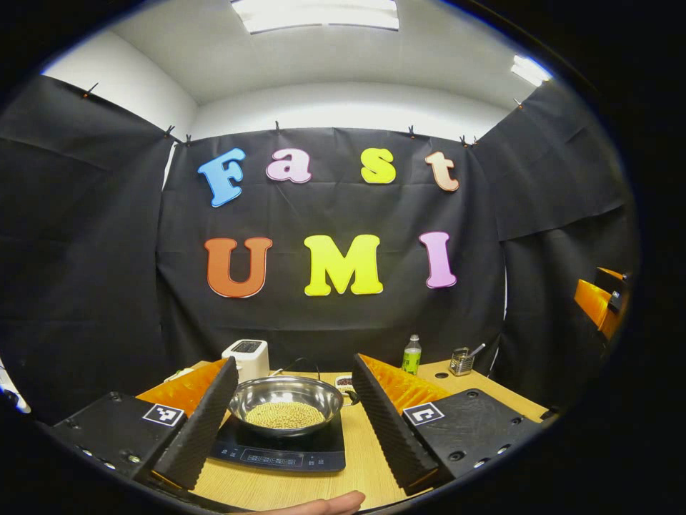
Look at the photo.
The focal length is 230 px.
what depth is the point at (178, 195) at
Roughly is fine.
~87 centimetres
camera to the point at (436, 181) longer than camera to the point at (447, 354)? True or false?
True
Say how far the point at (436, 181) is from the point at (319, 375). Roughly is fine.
~116 centimetres
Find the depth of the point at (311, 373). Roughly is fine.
~78 centimetres
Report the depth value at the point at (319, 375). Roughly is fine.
~74 centimetres
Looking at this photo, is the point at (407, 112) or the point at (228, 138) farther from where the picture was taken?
The point at (407, 112)
